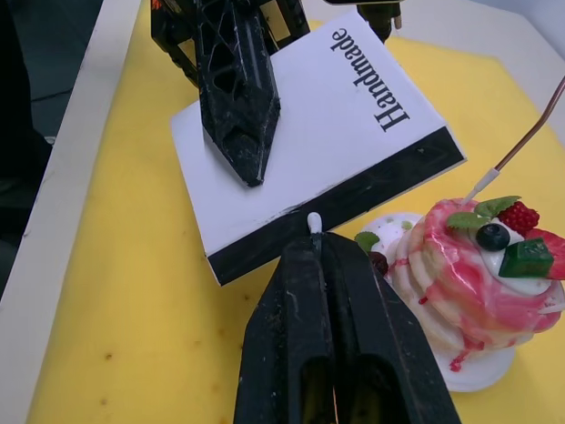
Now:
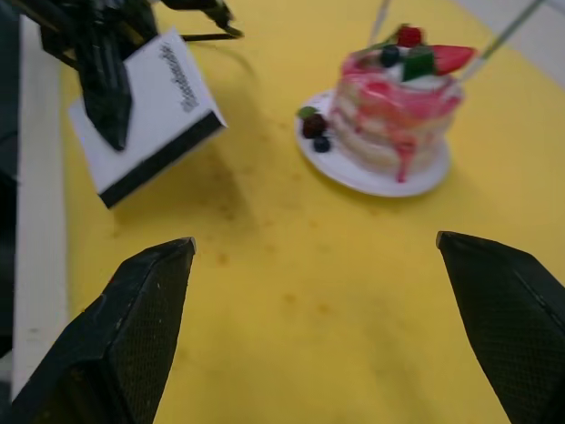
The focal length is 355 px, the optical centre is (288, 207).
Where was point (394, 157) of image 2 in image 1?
[457, 345]
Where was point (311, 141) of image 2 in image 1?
hidden
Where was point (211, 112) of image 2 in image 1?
moved
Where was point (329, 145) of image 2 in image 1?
hidden
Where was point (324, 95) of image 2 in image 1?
[389, 218]
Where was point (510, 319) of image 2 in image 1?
on the gripper
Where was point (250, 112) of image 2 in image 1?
hidden
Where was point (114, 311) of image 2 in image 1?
on the gripper
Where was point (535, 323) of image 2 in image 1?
on the gripper
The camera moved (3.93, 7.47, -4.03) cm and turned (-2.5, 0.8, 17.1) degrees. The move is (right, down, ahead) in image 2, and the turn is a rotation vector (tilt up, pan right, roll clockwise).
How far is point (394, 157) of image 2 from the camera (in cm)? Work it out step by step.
Match in image 1: (457, 345)
Lens distortion: small
Corrected for the turn = (457, 345) rotated by (2.5, -0.8, -17.1) degrees = (479, 273)
Shift in y = 273 - 157 = 116 px
Pixels from centre = 273 - 207 = 66 px
Depth = (focal length * move down - pixels from centre * move ahead) / shift = (355 * 7.47 - 66 * (-4.03)) / 116 = (2651.85 - (-265.98)) / 116 = 2917.83 / 116 = 25.2 cm
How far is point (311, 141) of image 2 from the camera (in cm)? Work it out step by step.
Match in image 1: hidden, so can't triangulate
Depth ≈ 27.2 cm
